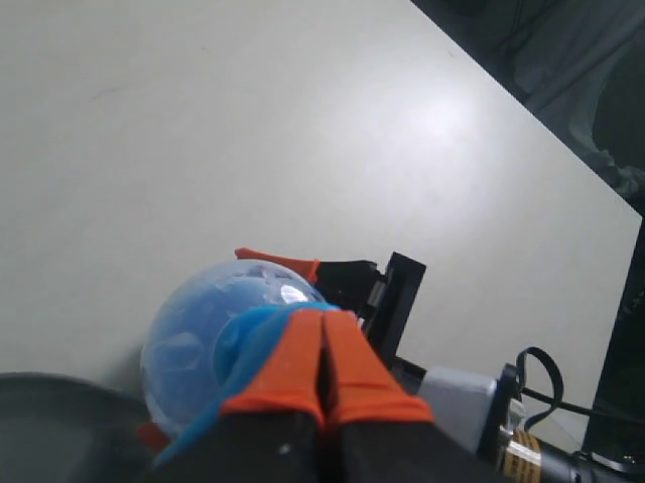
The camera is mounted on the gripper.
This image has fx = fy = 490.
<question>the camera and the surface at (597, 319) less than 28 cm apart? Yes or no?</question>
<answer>No</answer>
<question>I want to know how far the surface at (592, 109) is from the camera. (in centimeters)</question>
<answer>Around 150.6 cm</answer>
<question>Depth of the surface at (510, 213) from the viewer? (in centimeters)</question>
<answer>Around 58.1 cm</answer>
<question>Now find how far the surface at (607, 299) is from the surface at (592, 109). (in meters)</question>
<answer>Around 1.122 m</answer>
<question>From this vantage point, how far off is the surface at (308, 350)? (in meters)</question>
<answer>Around 0.095 m</answer>
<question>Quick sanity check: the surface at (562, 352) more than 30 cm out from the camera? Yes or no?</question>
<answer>Yes</answer>
